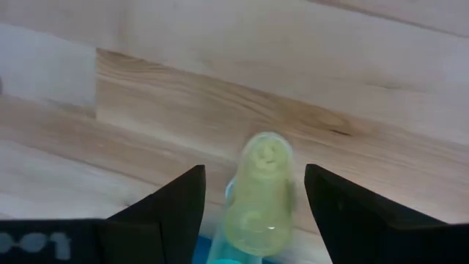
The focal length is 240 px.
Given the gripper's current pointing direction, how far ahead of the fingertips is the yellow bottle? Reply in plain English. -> Along where the gripper points, the separation between its tips and the yellow bottle is 0.020 m.
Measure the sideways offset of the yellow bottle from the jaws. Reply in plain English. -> The horizontal offset in the image from the tool tip to the yellow bottle is 0.006 m right.
